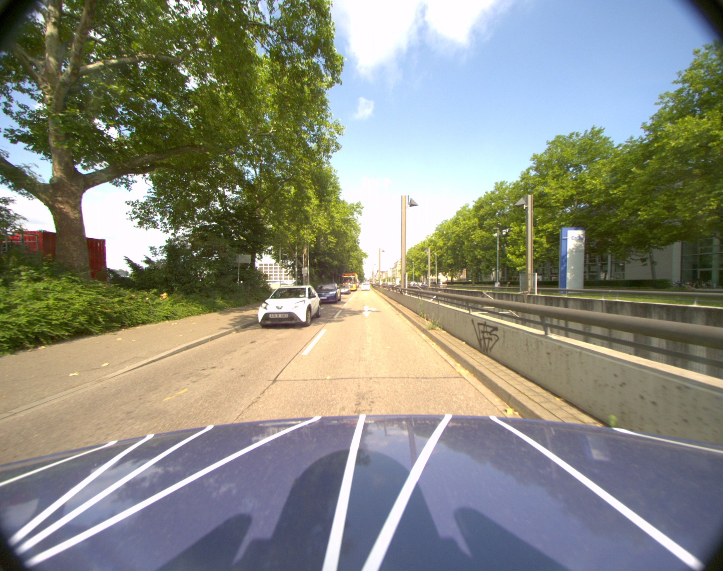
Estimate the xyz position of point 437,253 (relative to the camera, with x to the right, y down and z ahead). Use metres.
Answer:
(19.94, -9.39, 67.96)

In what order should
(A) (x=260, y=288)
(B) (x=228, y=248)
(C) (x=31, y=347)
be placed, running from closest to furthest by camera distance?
1. (C) (x=31, y=347)
2. (B) (x=228, y=248)
3. (A) (x=260, y=288)

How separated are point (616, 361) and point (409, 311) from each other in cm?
1001

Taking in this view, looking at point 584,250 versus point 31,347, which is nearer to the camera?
point 31,347

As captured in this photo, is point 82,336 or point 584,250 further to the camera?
point 584,250

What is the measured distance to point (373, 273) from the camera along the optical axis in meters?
69.2

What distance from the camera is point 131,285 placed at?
33.3 feet

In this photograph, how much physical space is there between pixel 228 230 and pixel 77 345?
1212 cm

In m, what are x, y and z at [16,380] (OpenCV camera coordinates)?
(-5.97, 1.58, 4.37)

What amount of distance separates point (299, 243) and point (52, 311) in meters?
29.4

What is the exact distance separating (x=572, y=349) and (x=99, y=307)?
1092cm

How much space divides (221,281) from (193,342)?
9.37 meters

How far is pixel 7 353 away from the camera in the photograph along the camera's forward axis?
5.14 metres

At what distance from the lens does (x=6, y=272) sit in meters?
5.87

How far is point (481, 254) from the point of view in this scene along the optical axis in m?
40.6

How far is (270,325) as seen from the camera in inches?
330

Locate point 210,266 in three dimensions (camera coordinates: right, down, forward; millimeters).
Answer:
(-9078, -1315, 15083)

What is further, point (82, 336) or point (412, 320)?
point (412, 320)

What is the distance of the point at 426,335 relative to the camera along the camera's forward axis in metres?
7.25

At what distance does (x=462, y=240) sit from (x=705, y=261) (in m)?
32.8

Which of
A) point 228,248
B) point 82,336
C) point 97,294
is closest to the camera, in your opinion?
point 82,336

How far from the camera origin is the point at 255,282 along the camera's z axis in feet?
61.6

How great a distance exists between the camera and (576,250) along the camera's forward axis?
2139cm
